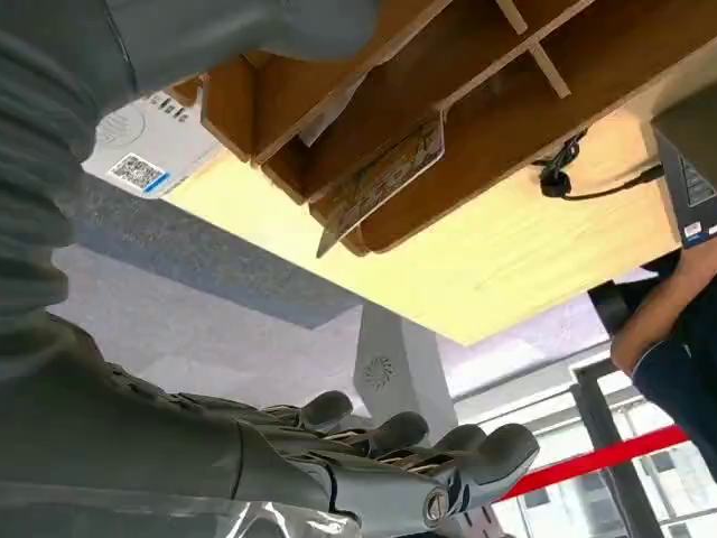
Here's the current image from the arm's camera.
deeper of the patterned card located at (379, 183) and pixel (660, 389) ... Pixel (660, 389).
distance between pixel (640, 189) and the patterned card located at (379, 183) ... 0.367 m.
nearest to cam (pixel (336, 341)|pixel (393, 383)) ... Pixel (393, 383).
distance from camera to pixel (640, 189) ... 0.421 m.
est. distance pixel (393, 383) to pixel (336, 341) ... 1.032 m.
camera-to-pixel (164, 257) distance ... 1.604 m.
pixel (133, 250) vs pixel (602, 142) farther ... Pixel (133, 250).
